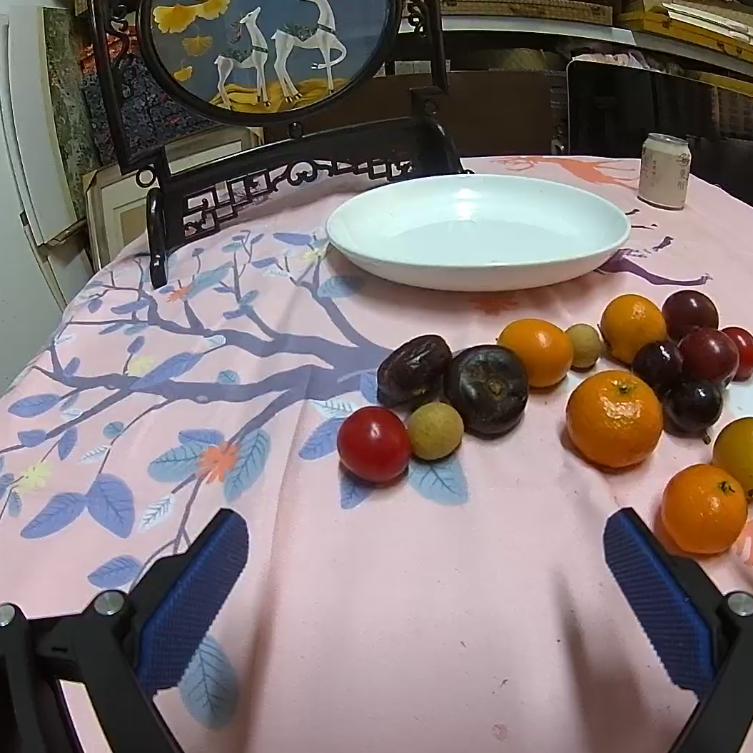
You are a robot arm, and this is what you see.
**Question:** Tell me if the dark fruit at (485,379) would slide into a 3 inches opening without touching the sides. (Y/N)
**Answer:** Y

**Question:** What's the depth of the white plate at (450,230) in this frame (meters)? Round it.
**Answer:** 0.39 meters

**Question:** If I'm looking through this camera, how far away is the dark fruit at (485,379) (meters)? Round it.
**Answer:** 0.20 meters

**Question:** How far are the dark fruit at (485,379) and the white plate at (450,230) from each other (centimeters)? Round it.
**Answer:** 23 centimeters

